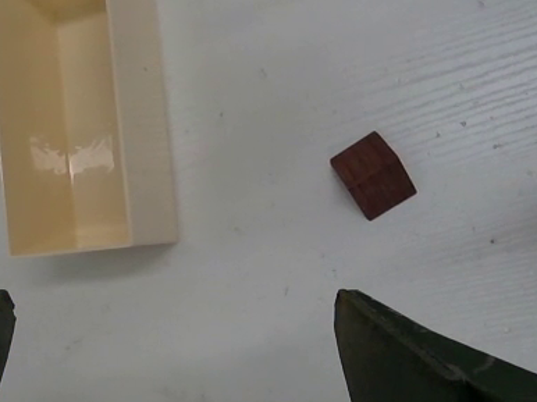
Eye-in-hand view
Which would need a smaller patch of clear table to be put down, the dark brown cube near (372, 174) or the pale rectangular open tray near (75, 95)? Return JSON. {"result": "the dark brown cube"}
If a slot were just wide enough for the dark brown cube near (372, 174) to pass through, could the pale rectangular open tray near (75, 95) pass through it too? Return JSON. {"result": "no"}
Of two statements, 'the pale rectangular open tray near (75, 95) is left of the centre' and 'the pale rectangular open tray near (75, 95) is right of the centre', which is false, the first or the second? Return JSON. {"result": "the second"}
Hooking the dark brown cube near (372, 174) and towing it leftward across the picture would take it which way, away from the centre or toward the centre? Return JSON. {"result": "toward the centre"}
